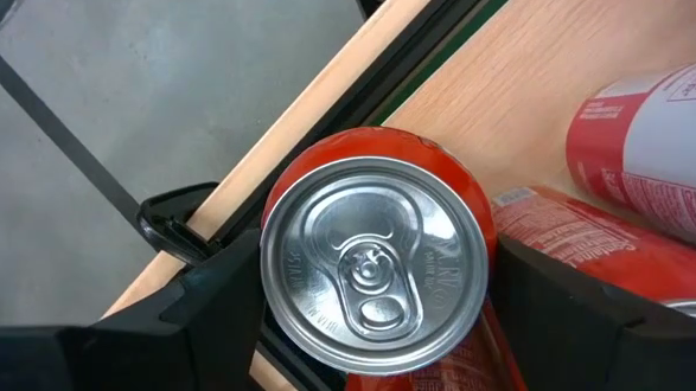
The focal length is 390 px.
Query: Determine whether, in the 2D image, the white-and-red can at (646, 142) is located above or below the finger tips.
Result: Above.
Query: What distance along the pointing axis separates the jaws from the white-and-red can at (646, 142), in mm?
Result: About 26 mm.
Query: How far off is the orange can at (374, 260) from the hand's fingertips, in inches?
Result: About 0.9 in.
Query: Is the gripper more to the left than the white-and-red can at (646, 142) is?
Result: Yes.
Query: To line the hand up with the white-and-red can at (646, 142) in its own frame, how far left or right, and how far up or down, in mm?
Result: Right: 90 mm, up: 24 mm.
